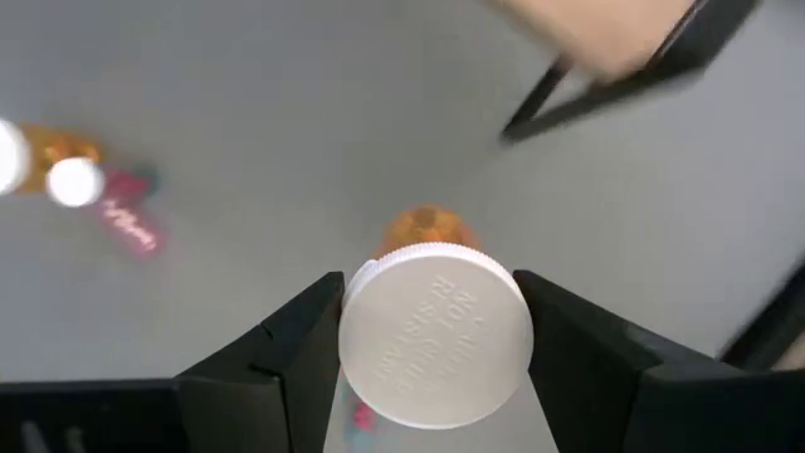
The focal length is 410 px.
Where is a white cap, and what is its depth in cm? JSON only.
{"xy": [437, 331], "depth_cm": 8.8}
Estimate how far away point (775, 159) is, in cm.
27.4
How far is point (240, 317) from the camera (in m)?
0.292
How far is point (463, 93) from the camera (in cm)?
27.6
